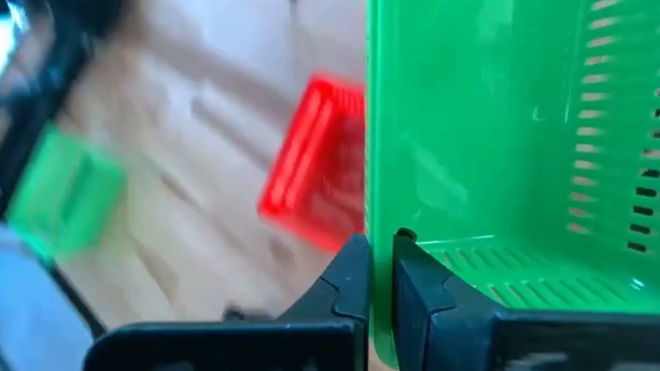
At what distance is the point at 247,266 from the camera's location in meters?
0.417

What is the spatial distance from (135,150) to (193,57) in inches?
6.15

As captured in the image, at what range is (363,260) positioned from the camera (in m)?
0.083

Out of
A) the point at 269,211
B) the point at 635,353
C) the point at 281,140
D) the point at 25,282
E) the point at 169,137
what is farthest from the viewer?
the point at 25,282

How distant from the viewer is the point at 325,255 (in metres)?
0.384

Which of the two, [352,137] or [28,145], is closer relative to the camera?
[352,137]

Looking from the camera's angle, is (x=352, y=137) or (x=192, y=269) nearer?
(x=352, y=137)

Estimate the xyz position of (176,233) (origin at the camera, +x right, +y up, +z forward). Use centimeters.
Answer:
(-20.1, -6.4, 46.2)

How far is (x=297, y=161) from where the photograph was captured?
378mm

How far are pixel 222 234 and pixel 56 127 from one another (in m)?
0.373

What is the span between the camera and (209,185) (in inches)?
17.73

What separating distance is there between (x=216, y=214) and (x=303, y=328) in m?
0.430

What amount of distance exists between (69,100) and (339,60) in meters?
0.462

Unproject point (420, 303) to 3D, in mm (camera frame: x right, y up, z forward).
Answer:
(17, -22, 65)

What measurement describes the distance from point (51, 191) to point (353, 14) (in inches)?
19.29

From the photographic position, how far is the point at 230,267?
1.395 feet

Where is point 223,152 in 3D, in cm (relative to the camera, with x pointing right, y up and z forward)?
(-13.5, 4.2, 44.7)

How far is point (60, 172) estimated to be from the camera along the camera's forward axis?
50.8 centimetres

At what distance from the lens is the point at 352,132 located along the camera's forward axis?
0.384 metres

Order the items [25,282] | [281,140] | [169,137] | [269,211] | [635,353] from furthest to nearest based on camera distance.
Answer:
[25,282]
[169,137]
[281,140]
[269,211]
[635,353]

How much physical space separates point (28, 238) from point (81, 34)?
306 mm

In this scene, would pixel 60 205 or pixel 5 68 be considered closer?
pixel 60 205

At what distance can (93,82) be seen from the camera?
1.814ft
